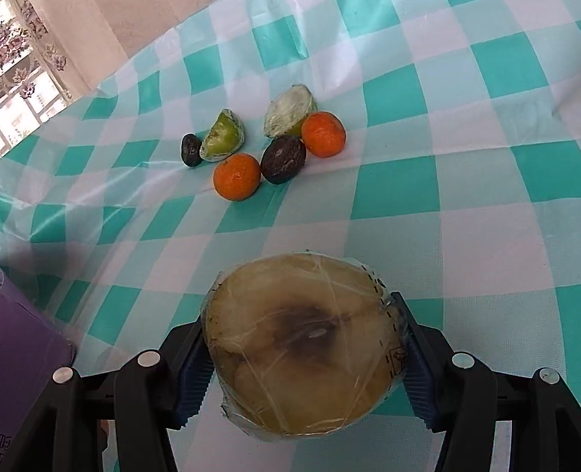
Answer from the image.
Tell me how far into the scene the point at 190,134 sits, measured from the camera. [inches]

The camera sees the point at 190,134 at a depth of 14.0 inches.

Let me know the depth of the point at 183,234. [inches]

The depth of the point at 183,234 is 10.6 inches.

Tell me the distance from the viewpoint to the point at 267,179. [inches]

The point at 267,179 lies at roughly 9.9 inches from the camera.

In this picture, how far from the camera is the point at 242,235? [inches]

The distance between the lens and the point at 242,235 is 9.1 inches.

